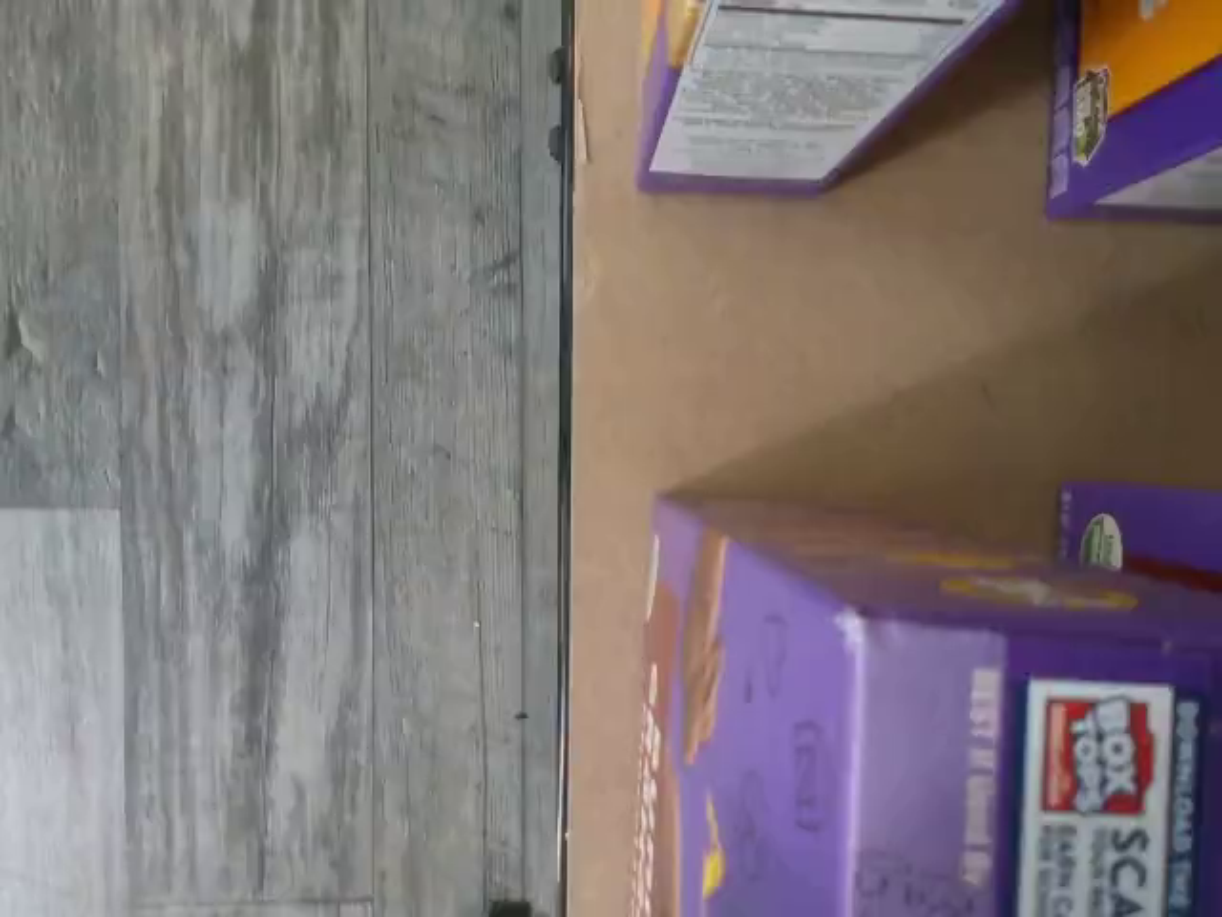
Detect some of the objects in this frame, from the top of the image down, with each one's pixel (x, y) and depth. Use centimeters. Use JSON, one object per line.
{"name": "purple cardboard box", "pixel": [741, 96], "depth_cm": 21.0}
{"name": "purple cardboard box", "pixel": [1137, 100], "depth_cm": 25.1}
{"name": "purple cardboard box", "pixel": [1165, 533], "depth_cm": 24.7}
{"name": "purple cardboard box", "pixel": [844, 715], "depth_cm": 10.1}

